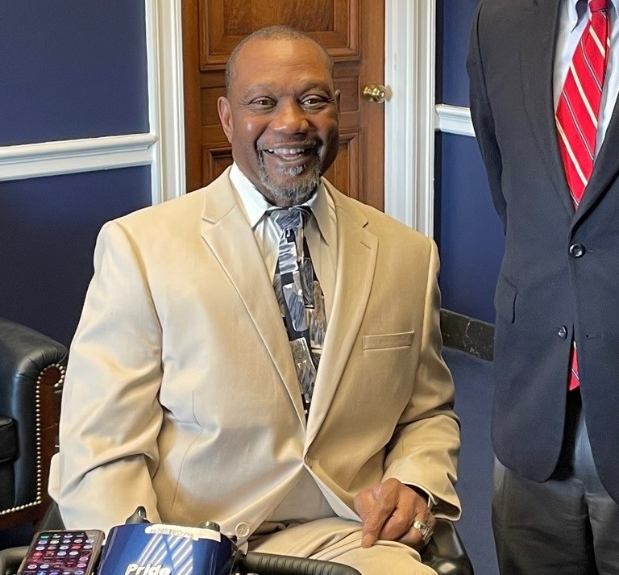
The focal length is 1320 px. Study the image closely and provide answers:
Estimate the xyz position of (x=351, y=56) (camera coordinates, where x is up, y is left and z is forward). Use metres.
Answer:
(0.81, -0.14, 4.59)

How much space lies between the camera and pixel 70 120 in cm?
394

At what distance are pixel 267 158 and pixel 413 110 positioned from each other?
8.80 ft

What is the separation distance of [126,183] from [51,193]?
0.24 m

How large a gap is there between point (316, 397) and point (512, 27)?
62 centimetres

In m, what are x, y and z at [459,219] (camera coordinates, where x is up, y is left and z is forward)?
(0.24, -0.54, 4.74)

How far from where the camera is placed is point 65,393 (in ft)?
6.73

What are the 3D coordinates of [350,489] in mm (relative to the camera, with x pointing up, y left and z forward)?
(-305, -63, 2044)

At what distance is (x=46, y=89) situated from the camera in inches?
153

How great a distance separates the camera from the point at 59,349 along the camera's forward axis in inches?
123

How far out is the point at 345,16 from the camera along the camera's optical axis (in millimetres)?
4551

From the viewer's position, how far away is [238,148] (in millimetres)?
2040

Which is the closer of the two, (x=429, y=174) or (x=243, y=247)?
(x=243, y=247)

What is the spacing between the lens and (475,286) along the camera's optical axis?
4701 millimetres

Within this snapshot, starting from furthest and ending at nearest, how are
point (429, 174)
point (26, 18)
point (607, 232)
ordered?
point (429, 174), point (26, 18), point (607, 232)

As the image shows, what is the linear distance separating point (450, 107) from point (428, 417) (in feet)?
8.67

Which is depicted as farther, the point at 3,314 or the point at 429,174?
the point at 429,174

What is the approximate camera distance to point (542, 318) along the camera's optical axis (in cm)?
176

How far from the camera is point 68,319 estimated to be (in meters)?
4.08

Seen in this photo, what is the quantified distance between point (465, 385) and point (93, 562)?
3067 millimetres

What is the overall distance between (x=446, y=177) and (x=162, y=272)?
9.45 ft

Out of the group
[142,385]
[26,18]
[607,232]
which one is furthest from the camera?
[26,18]
